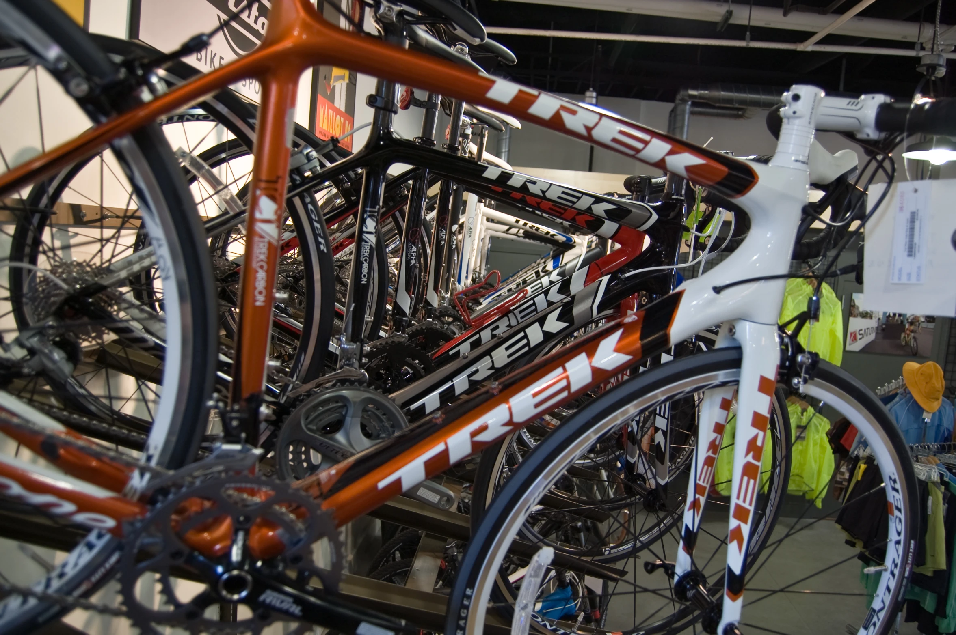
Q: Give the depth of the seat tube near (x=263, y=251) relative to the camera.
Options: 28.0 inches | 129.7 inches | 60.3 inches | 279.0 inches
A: 28.0 inches
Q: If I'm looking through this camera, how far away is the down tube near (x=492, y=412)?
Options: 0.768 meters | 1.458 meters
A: 0.768 meters
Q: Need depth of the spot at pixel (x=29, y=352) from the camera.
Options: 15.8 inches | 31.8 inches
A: 31.8 inches
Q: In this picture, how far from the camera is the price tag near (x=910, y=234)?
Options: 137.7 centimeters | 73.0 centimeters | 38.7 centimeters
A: 73.0 centimeters
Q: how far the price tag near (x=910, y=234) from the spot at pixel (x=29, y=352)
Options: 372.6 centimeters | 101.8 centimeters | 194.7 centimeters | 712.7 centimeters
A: 101.8 centimeters
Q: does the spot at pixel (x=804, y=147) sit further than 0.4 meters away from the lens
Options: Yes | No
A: Yes
